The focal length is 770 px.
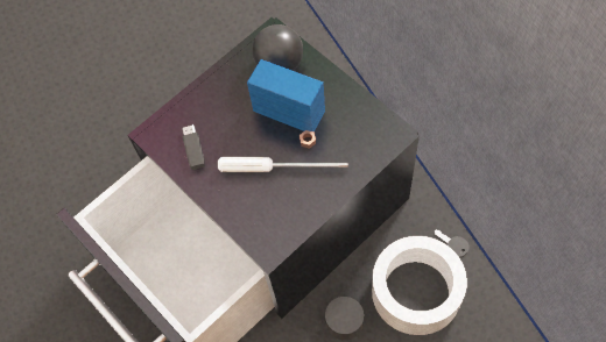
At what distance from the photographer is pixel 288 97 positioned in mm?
795

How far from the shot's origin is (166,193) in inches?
37.78

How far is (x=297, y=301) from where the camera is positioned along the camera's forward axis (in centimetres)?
91.8

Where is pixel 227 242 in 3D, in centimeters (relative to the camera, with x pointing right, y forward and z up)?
(-9.3, 95.3, -8.9)

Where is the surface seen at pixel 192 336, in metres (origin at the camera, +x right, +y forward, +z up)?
(-0.113, 0.787, -0.171)

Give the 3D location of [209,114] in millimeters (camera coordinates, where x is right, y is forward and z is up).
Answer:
(-105, 862, 63)

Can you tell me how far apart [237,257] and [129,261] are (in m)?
0.135

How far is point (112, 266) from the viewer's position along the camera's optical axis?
0.798 meters

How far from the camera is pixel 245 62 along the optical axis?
0.891m

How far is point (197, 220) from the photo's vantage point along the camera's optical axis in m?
0.969

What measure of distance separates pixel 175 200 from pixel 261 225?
22.2 cm

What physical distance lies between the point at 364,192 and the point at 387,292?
0.130 meters

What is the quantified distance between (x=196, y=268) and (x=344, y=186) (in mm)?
239

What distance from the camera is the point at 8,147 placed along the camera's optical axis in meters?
1.047

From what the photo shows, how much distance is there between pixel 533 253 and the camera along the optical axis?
1.569 metres

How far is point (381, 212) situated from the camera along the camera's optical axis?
926 millimetres
